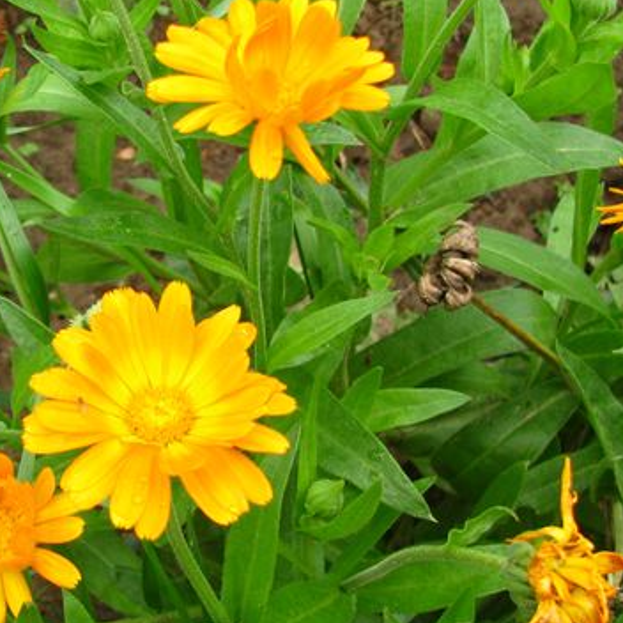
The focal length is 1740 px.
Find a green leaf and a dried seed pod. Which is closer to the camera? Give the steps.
Green leaf: at (537, 268), depth ≈ 52.4 cm
Dried seed pod: at (452, 269), depth ≈ 45.4 cm
Comparison: 45.4 < 52.4
Closer to the camera: dried seed pod
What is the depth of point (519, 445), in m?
0.524
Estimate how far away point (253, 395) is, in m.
0.377
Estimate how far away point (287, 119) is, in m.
0.384
